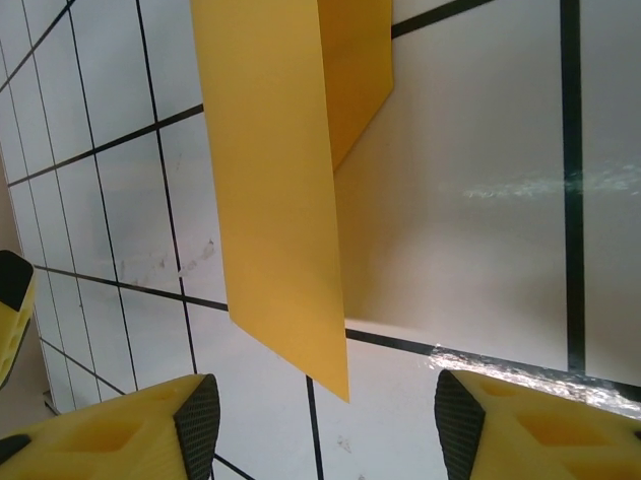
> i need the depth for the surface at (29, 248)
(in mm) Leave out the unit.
479
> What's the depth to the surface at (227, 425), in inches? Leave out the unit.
9.0
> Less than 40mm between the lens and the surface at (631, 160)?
No
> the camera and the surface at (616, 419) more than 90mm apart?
No
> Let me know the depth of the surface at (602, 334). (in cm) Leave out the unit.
9.7
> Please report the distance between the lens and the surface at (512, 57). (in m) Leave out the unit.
0.101
